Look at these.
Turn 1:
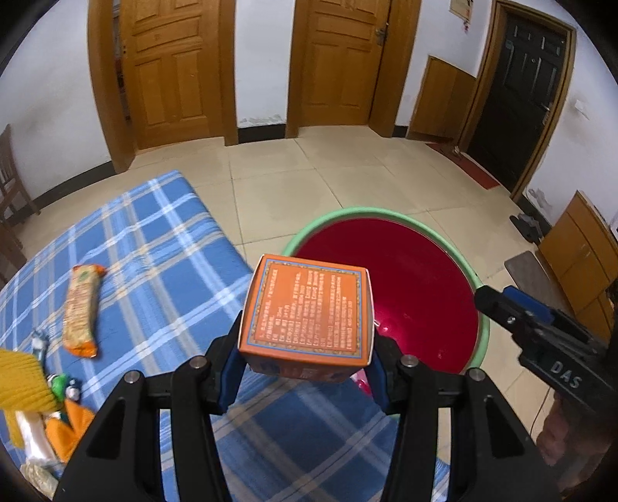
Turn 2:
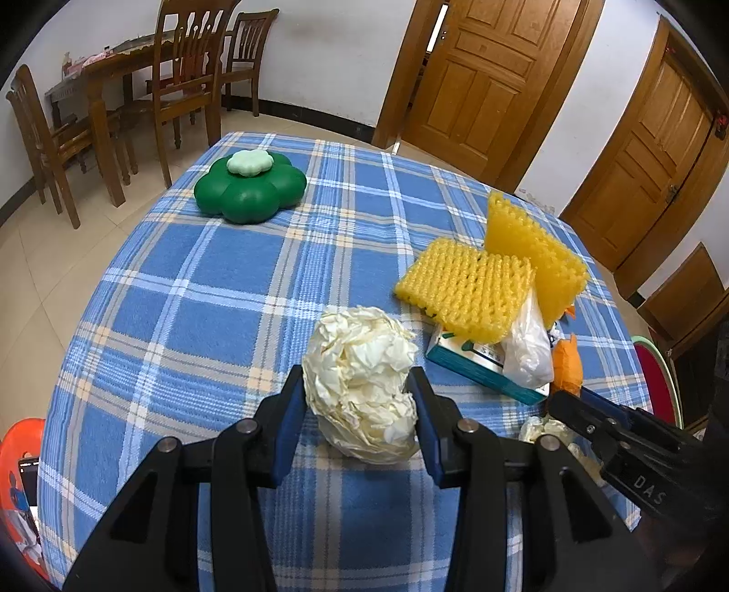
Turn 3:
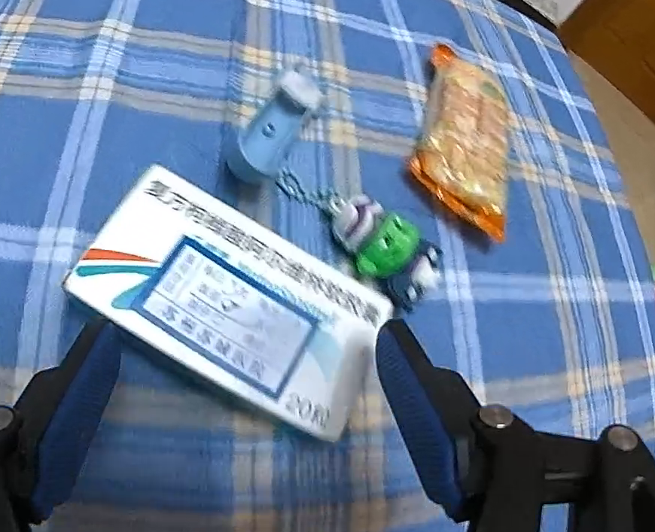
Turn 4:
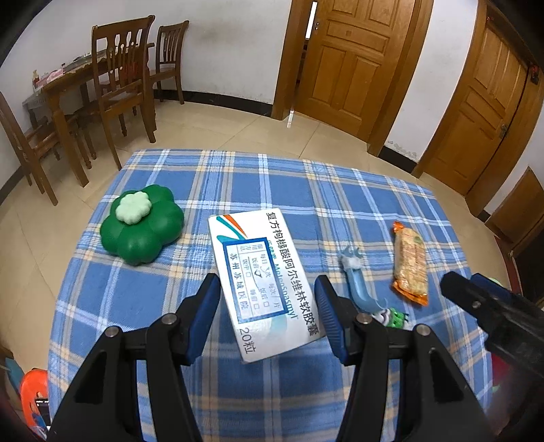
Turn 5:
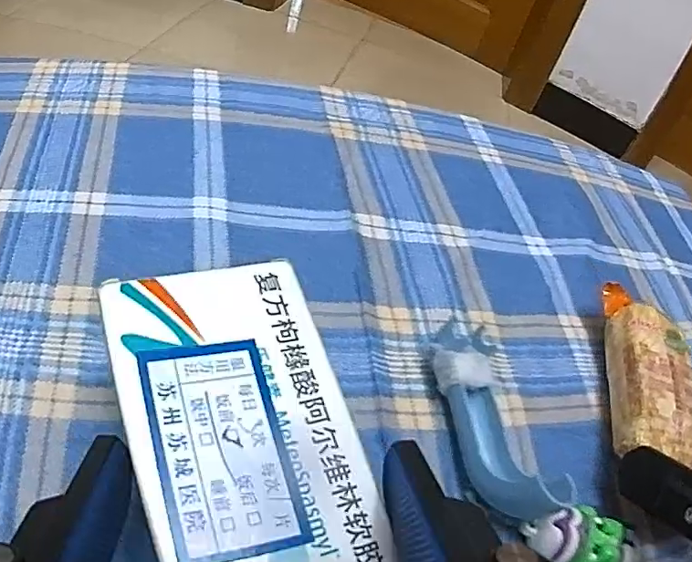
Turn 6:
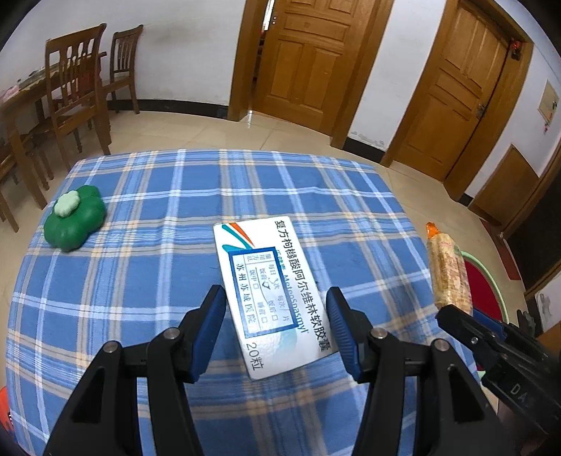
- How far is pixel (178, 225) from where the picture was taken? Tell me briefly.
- Looking through the camera, pixel (178, 225) is about 22.4cm away.
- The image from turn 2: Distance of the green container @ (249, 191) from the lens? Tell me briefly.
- The distance between the lens and the green container @ (249, 191) is 18.7cm.
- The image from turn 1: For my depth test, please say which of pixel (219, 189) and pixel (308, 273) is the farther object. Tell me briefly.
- Of the pair pixel (219, 189) and pixel (308, 273), the one farther out is pixel (219, 189).
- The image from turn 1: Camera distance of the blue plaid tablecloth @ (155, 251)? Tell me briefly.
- The blue plaid tablecloth @ (155, 251) lies at roughly 21.1cm from the camera.
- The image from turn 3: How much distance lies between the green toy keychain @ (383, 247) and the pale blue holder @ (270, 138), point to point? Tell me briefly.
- The Euclidean distance from the green toy keychain @ (383, 247) to the pale blue holder @ (270, 138) measures 5.9cm.
